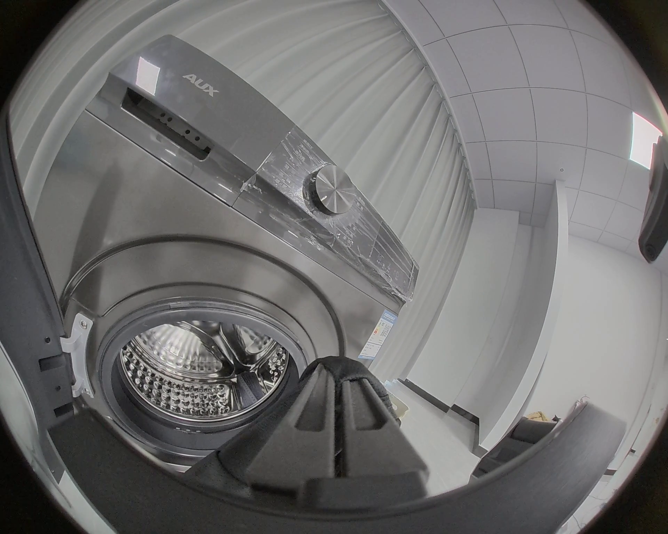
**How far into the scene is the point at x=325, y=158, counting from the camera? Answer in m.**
0.204 m

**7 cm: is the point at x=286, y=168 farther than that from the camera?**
Yes

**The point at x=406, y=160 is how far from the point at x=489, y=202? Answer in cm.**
224.3 cm

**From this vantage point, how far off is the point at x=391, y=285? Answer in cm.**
31.8 cm

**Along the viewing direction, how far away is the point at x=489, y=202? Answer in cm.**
219.0 cm

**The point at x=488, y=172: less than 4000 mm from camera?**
Yes

